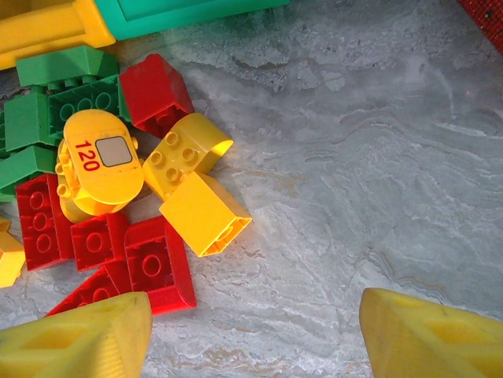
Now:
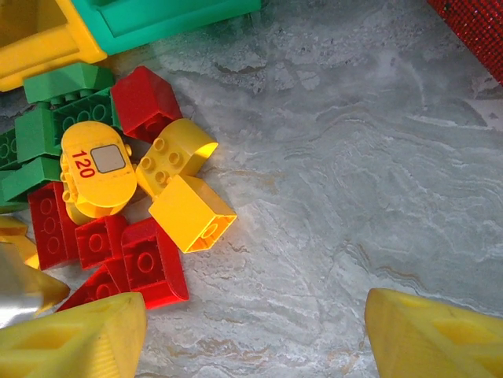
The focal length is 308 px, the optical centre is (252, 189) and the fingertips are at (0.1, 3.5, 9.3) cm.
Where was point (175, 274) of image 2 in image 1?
[184, 279]
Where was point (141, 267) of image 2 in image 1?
[146, 270]
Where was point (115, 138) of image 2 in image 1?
[121, 129]
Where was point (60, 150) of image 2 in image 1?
[58, 139]
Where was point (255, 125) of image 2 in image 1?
[275, 124]
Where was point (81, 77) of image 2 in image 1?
[85, 62]
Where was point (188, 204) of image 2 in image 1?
[205, 204]
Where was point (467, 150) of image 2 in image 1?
[495, 160]
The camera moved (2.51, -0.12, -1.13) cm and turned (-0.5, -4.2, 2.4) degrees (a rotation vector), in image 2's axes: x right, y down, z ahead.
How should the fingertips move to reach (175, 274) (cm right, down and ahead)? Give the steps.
Same point in image 1: (184, 279)
Lens distortion: small
Corrected for the turn = (184, 279) rotated by (0.5, 4.2, -2.4) degrees = (211, 277)
Shift in x = 211 − 175 = 36 px
Pixels from centre = 211 − 252 = -41 px
Depth = (focal length × move right − pixels from centre × move ahead) / shift = (308 × 2.51 − (-41) × (-1.13)) / 36 = (773.08 − 46.33) / 36 = 726.75 / 36 = 20.2 cm
Right of the camera = (x − centre x) × depth / focal length = (175 − 252) × 20.2 / 308 = -5.0 cm
Down from the camera = (y − centre y) × depth / focal length = (274 − 189) × 20.2 / 308 = 5.6 cm
From the fingertips = (right, down, depth) − fingertips = (-5.0, 5.6, 20.2) − (0.1, 3.5, 9.3) = (-5.1, 2.1, 10.9) cm
Between the fingers? no
